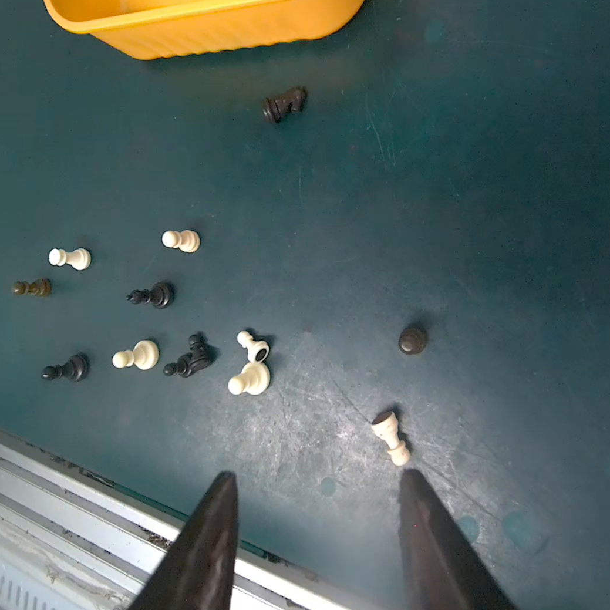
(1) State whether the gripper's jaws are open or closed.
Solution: open
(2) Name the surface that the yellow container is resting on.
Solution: dark green tabletop
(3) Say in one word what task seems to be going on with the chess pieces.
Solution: tidying
(4) how far the spot located at x=283, y=104 from gripper fingers
[m]
Solution: 0.248 m
